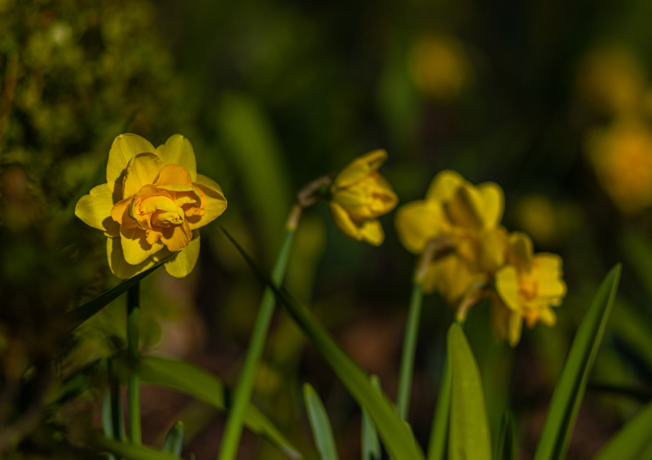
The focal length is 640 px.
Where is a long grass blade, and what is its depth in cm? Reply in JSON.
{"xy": [106, 298], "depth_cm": 26.1}
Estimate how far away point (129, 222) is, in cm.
25.9
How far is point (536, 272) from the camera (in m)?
0.321
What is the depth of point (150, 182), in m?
0.264
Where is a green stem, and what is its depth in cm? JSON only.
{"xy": [133, 361], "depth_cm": 28.0}
